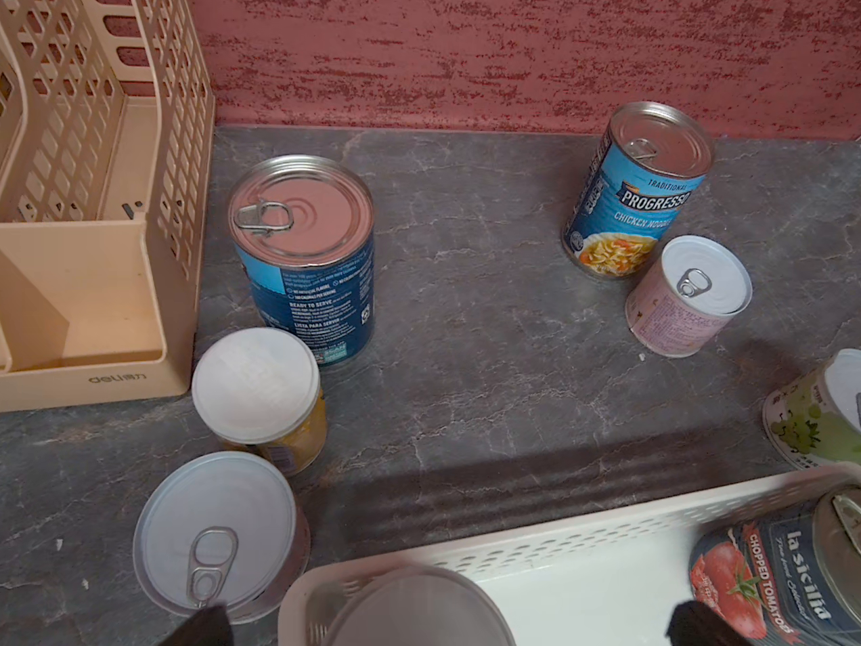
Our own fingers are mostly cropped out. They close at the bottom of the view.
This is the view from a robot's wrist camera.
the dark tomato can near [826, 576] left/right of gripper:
Right.
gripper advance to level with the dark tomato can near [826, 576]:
3.4 inches.
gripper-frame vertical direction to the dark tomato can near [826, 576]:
Down.
